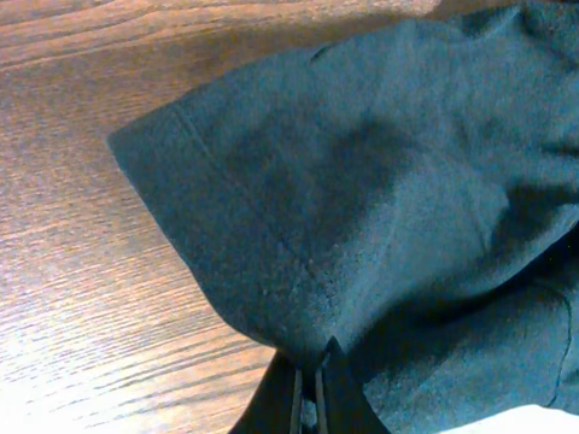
**Which one is closer to the lens, pixel column 332, row 75 or pixel column 350, row 406, in this image?**
Pixel column 350, row 406

**Tell me: pixel column 387, row 81 or pixel column 437, row 410, which is nearer the camera?**
Pixel column 387, row 81

**please estimate depth for pixel column 577, row 51**
About 0.154 m

**In the actual world, pixel column 437, row 410 is how far from pixel column 387, row 81?**
About 0.151 m

**Distance from camera to pixel column 141, row 247: does it exceed 0.3 m?**
No

**Let me know the depth of pixel column 198, row 301.**
About 0.180 m

